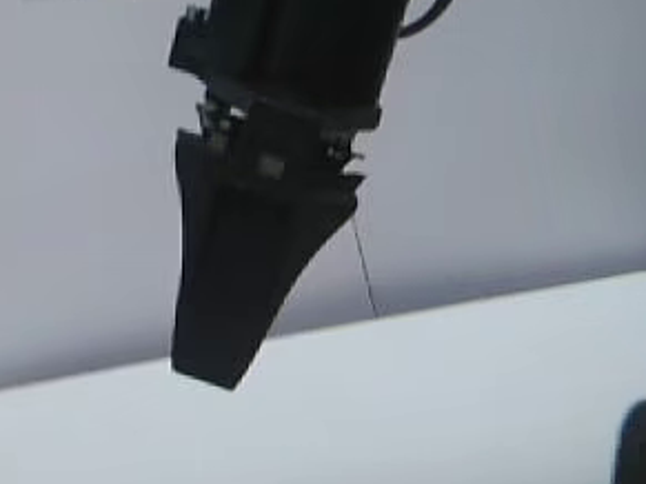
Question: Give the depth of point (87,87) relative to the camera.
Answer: The depth is 62.6 cm.

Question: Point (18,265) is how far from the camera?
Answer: Around 67.7 cm.

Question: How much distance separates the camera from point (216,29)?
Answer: The depth is 32.0 cm.

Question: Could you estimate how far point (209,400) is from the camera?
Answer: Around 64.0 cm.

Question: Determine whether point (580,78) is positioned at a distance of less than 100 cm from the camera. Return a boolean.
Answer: true

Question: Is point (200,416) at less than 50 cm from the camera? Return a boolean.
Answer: false

